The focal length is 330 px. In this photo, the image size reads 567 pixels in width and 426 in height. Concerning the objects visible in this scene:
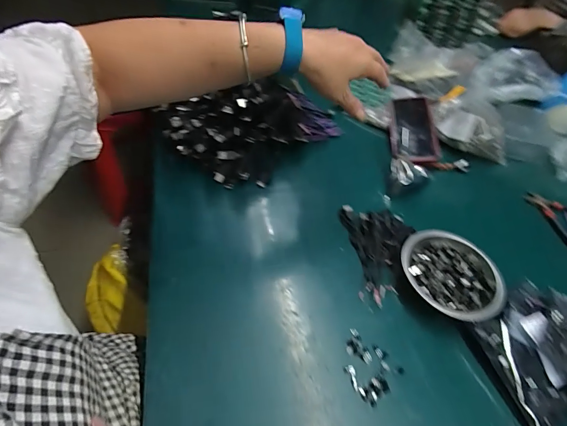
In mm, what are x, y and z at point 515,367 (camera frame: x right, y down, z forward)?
(262, 174, 376)

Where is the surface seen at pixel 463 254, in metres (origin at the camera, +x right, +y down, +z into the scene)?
(0.262, 0.060, 0.485)

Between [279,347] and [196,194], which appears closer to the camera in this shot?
[279,347]

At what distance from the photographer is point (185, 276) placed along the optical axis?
0.438 m

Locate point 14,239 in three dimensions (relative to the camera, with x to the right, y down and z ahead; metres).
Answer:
(-0.206, 0.020, 0.255)

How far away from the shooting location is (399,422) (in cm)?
35.1

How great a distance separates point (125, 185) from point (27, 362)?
1.144 metres

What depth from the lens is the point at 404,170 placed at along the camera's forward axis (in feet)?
1.895

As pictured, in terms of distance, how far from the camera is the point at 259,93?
50.0 centimetres

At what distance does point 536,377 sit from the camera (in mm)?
387

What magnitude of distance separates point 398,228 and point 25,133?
0.464 m

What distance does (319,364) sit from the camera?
383 mm

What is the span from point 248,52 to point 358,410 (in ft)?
1.298

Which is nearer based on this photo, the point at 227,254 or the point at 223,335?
the point at 223,335

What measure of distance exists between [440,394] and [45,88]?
0.488 metres

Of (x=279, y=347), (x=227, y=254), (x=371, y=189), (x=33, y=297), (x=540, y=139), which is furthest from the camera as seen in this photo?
(x=540, y=139)

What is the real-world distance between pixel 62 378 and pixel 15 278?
3.13 inches

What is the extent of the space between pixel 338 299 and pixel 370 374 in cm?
9.5

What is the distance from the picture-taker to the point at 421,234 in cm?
48.2

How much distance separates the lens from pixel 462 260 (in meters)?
0.482

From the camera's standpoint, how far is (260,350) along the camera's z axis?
1.273 ft

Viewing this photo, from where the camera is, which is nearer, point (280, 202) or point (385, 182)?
point (280, 202)

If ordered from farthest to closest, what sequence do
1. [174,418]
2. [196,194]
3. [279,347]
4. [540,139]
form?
[540,139] → [196,194] → [279,347] → [174,418]
